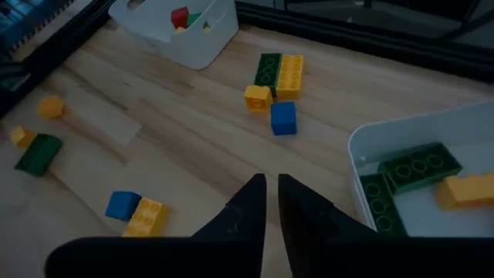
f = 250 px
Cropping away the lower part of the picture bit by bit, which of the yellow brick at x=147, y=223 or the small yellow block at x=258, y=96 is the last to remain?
the small yellow block

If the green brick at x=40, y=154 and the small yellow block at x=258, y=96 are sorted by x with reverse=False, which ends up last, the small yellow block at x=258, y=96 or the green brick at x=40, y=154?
the small yellow block

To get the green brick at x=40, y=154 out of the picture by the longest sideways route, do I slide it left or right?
right

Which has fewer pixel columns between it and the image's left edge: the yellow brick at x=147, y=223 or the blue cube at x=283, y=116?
the yellow brick

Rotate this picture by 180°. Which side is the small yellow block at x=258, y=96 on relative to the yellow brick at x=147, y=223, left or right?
left

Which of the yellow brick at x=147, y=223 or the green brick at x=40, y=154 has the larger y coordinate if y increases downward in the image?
the yellow brick

